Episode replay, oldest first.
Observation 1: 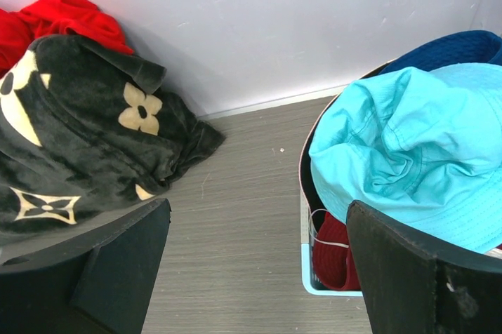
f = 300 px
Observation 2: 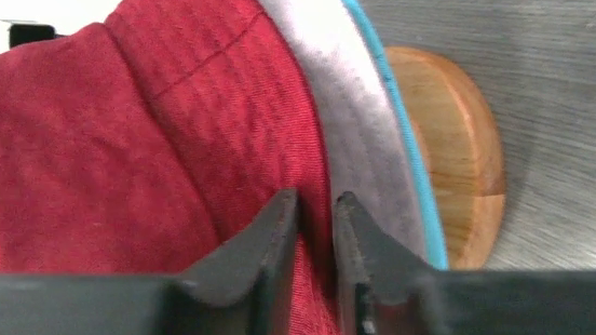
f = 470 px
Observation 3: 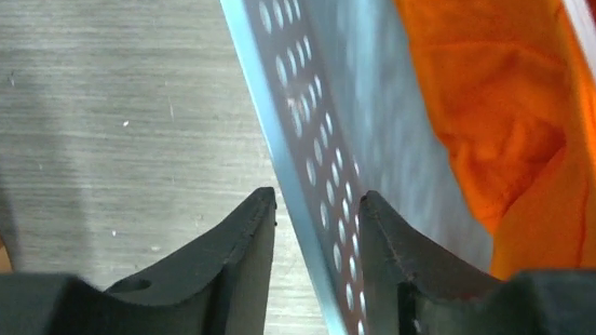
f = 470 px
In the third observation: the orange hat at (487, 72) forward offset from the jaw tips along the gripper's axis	3.8 centimeters.
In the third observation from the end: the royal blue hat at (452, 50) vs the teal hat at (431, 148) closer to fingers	The teal hat.
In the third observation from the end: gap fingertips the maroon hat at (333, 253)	30.3 centimeters.
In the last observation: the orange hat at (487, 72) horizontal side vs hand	Right.
